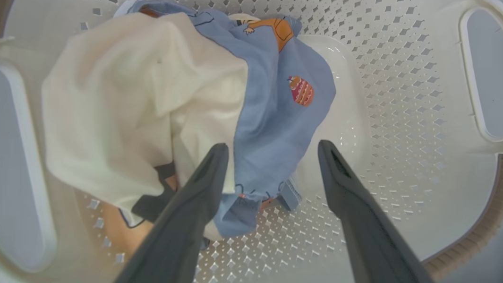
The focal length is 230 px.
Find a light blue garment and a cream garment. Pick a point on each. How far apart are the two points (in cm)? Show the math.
Light blue garment: pixel (279, 123), depth: about 13.5 cm
Cream garment: pixel (145, 85), depth: about 10.3 cm
Gap across the image: about 6.2 cm
Depth gap = 13.5 - 10.3 = 3.2 cm
Distance = sqrt(gap across the image^2 + depth gap^2) = sqrt(6.2^2 + 3.2^2) = 7.0 cm
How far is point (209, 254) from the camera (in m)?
0.168
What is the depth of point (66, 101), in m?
0.086
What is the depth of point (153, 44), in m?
0.104
